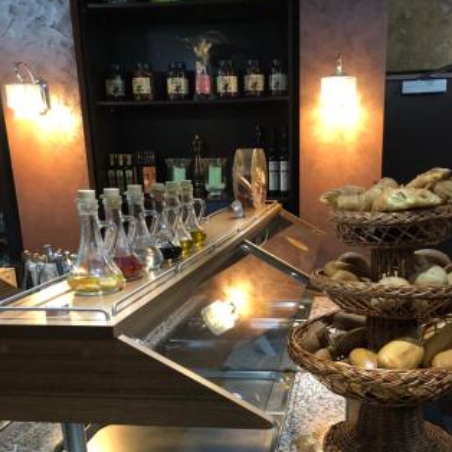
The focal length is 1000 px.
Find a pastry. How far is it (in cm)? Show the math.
Position in the image: (405, 199)
Endpoints: (364, 193), (439, 197)
Span in pixels = sqrt((439 - 364)^2 + (197 - 193)^2) = 75 px
True span ≈ 14.3 cm
Distance = focal length * true span / span in pixels = 1000 * 14.3 / 75 = 190.7 cm
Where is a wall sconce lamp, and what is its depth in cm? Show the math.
Position in the image: (339, 100)
Endpoints: (337, 56), (341, 130)
Span in pixels = sqrt((341 - 337)^2 + (130 - 56)^2) = 74 px
True span ≈ 30.1 cm
Distance = focal length * true span / span in pixels = 1000 * 30.1 / 74 = 406.8 cm
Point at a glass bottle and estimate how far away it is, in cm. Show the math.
Position in the image: (92, 254)
Endpoints: (85, 190), (97, 294)
Span in pixels = sqrt((97 - 85)^2 + (294 - 190)^2) = 105 px
True span ≈ 18.3 cm
Distance = focal length * true span / span in pixels = 1000 * 18.3 / 105 = 174.3 cm
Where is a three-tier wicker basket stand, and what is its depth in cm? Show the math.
Position in the image: (387, 321)
Endpoints: (393, 448), (399, 212)
Span in pixels = sqrt((399 - 393)^2 + (448 - 212)^2) = 236 px
True span ≈ 46.2 cm
Distance = focal length * true span / span in pixels = 1000 * 46.2 / 236 = 195.8 cm
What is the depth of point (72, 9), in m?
4.194
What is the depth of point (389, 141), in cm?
427.6
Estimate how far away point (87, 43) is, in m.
4.313
